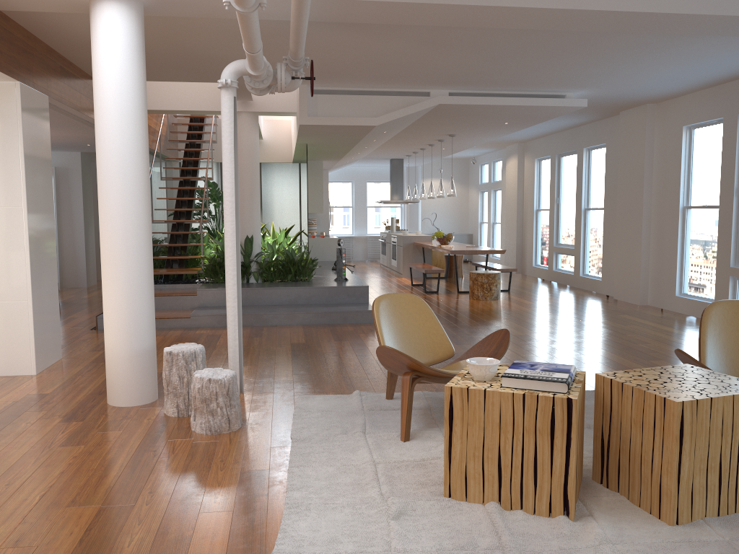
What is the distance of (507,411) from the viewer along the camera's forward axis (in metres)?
2.68

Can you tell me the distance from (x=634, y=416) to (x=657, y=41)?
13.0 feet

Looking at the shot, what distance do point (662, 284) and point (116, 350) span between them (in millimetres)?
6976

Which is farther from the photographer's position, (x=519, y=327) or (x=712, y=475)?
(x=519, y=327)

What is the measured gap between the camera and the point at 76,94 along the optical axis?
6203mm

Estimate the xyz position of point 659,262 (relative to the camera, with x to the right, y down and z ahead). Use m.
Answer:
(3.85, -0.19, 8.49)

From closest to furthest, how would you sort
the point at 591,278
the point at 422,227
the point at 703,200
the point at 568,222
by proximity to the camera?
the point at 703,200, the point at 591,278, the point at 568,222, the point at 422,227

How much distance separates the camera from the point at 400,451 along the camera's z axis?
11.2 ft

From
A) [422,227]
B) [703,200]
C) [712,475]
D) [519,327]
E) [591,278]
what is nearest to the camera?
[712,475]

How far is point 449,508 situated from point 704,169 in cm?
664

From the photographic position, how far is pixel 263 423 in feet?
12.7

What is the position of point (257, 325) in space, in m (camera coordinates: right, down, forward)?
(-1.27, 0.55, 7.26)

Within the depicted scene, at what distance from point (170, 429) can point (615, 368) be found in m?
3.50

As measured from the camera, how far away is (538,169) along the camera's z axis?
1263 centimetres

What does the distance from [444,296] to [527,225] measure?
4048mm

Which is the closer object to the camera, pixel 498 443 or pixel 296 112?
pixel 498 443

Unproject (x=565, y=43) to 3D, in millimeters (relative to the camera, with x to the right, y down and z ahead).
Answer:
(1677, -1998, 5477)

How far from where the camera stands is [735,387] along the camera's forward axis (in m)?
2.72

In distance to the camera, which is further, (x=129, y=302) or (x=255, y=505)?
(x=129, y=302)

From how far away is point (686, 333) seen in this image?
6706mm

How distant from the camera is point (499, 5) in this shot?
4.23m

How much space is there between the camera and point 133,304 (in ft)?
13.7

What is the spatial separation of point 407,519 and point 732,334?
7.78ft
